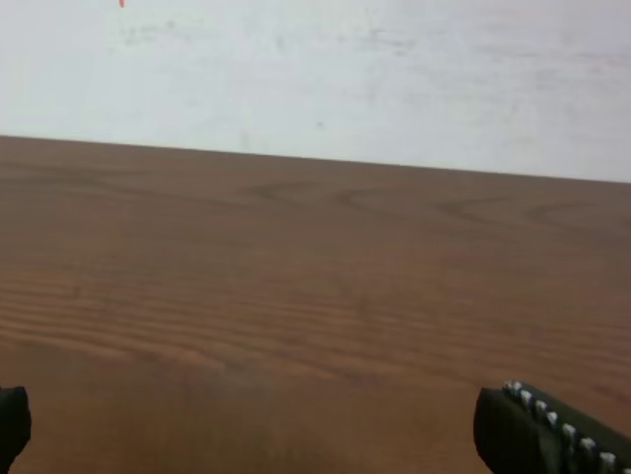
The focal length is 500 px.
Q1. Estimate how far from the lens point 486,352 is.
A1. ~0.363 m

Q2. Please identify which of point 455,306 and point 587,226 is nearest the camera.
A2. point 455,306

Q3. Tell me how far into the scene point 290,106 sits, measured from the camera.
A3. ~0.581 m

